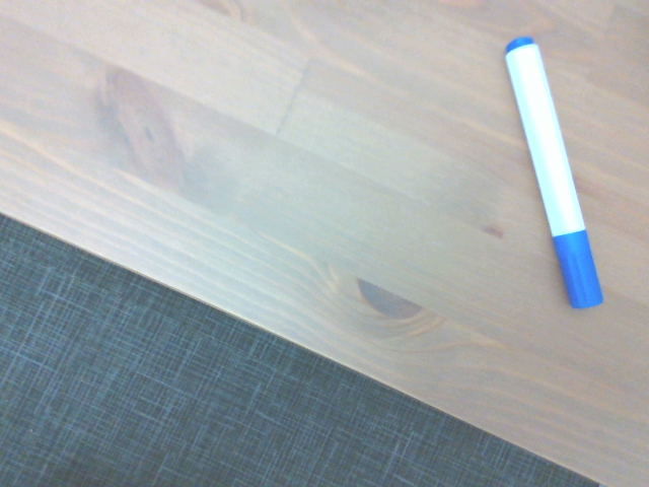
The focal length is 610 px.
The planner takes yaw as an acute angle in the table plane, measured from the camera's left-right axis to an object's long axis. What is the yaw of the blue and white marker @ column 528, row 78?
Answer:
77°
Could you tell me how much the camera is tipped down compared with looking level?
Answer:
84°
